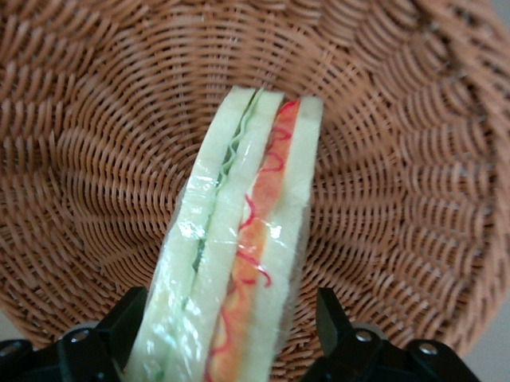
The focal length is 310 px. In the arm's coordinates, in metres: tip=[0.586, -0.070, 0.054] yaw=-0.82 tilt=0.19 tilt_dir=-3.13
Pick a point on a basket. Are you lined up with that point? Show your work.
Basket: at (114, 85)
Where the gripper would land: (246, 256)
Error right in the image ≈ -0.074 m
Error up in the image ≈ 0.107 m
Image right, in the arm's axes = (cos(yaw), sin(yaw)) = (cos(-0.82), sin(-0.82)) = (0.682, -0.731)
Image up, in the arm's axes = (-sin(yaw), cos(yaw)) = (0.731, 0.682)
Move = error right · image right + error up · image up = -0.074 · (0.682, -0.731) + 0.107 · (0.731, 0.682) = (0.028, 0.127) m
Target = tip + move = (0.586, -0.070) + (0.028, 0.127) = (0.614, 0.057) m
Length of the move = √(0.028² + 0.127²) = 0.130 m
Lined up (within 0.02 m)? 0.130 ≥ 0.02, so no
